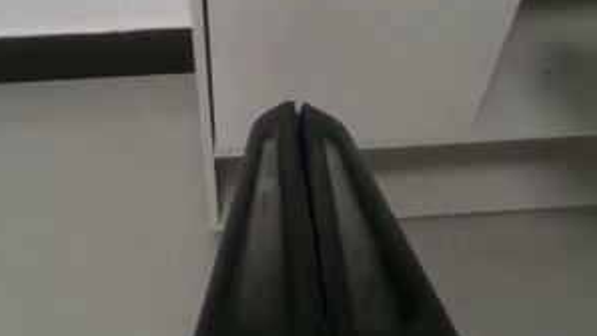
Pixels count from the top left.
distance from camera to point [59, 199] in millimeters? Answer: 675
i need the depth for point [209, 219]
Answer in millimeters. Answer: 668
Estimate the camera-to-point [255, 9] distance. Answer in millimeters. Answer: 447
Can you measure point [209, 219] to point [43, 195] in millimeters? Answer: 181
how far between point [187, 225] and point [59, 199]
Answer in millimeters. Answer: 141
